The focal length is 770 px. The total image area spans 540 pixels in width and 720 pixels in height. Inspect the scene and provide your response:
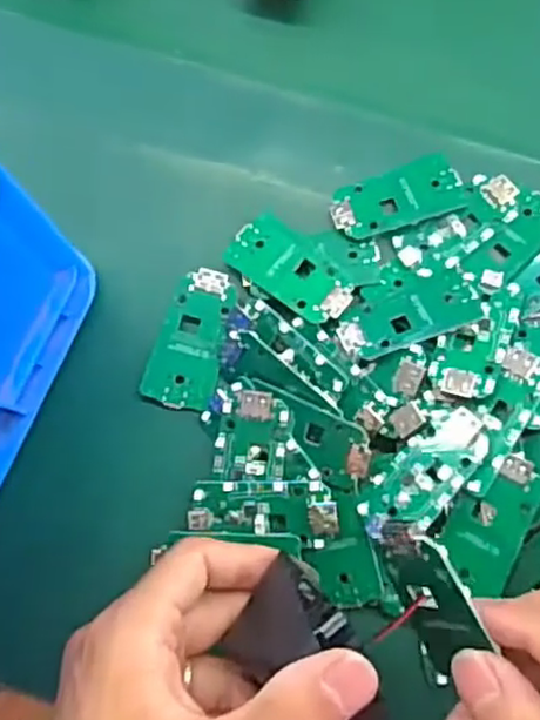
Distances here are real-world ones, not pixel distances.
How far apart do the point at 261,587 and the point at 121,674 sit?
0.06 metres

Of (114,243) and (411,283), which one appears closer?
(411,283)

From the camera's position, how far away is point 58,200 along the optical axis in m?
0.44

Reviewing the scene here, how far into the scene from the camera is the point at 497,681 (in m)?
0.23

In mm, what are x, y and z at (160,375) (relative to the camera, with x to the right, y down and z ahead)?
(-48, 6, 359)

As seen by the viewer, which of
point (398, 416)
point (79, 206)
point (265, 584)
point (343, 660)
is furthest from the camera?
point (79, 206)

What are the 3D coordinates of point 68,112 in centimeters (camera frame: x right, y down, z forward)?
(-10.7, -13.4, 42.0)

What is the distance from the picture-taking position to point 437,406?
0.33 meters

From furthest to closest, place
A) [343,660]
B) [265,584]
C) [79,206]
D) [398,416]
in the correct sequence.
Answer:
[79,206], [398,416], [265,584], [343,660]

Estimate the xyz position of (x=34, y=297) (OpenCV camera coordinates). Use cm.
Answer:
(-9.9, -2.8, 34.3)

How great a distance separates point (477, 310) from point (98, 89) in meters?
0.23

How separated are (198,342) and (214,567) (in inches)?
4.34

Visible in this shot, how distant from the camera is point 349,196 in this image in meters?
0.36

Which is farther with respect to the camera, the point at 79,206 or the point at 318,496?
the point at 79,206

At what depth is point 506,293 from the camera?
0.34 metres

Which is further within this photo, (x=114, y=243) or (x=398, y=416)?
(x=114, y=243)

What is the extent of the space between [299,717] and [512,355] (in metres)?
0.17

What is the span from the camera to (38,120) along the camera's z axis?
425 mm

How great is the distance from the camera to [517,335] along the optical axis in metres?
0.34

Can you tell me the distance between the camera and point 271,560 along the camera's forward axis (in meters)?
0.30

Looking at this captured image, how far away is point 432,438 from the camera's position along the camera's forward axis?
1.069ft

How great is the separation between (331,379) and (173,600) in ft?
0.38

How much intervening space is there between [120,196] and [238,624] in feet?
0.80
